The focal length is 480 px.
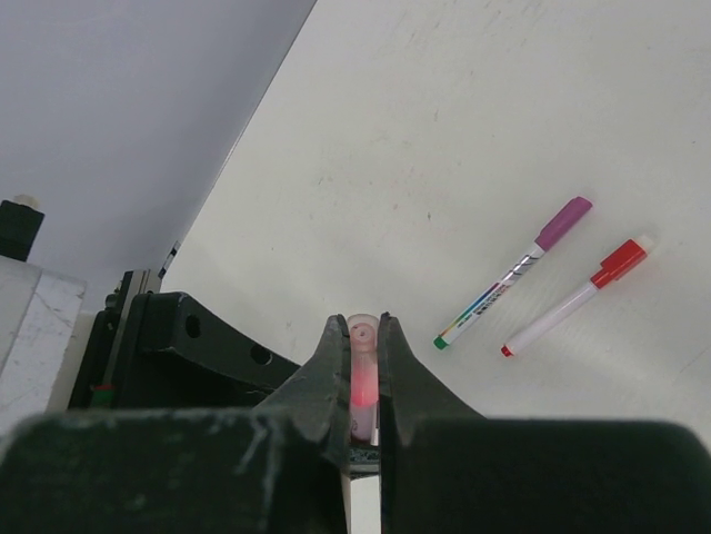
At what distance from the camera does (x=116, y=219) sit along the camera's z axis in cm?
61.2

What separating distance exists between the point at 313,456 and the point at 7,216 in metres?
0.10

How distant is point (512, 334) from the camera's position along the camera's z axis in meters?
0.32

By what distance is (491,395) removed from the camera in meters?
0.32

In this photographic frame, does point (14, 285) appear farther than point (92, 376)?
No

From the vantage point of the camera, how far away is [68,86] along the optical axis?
0.51 meters

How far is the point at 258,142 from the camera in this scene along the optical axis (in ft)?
1.75

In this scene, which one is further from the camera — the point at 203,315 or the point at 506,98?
the point at 506,98

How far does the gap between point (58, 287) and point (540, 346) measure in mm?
276

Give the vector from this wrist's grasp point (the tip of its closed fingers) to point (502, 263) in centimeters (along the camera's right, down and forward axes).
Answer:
(9.9, -2.2, 18.3)

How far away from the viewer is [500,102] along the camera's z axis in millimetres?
365

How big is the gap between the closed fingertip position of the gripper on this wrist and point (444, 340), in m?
0.20

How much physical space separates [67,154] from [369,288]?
0.39 meters

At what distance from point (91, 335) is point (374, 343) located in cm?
9.2

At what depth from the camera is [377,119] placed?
1.431 ft

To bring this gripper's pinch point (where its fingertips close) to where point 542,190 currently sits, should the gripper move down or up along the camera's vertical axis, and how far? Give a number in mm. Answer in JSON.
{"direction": "up", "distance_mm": 72}

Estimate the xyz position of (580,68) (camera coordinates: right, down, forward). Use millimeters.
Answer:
(160, -141, 334)

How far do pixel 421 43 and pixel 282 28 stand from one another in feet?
0.92

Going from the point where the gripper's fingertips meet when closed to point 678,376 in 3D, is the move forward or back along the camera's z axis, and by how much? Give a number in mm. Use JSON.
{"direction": "forward", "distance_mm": 108}

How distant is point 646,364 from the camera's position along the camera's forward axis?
267 millimetres

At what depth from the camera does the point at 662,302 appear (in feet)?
0.89

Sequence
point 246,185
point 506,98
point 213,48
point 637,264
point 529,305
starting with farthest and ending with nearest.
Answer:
point 213,48, point 246,185, point 506,98, point 529,305, point 637,264

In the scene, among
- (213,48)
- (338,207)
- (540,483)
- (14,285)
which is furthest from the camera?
(213,48)

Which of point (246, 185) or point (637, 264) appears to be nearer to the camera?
point (637, 264)

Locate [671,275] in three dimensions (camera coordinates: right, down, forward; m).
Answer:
(0.184, 0.005, 0.271)

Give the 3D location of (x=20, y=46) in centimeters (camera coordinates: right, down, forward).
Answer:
(-32.4, -21.3, 47.3)

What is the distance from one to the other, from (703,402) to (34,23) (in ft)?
2.05
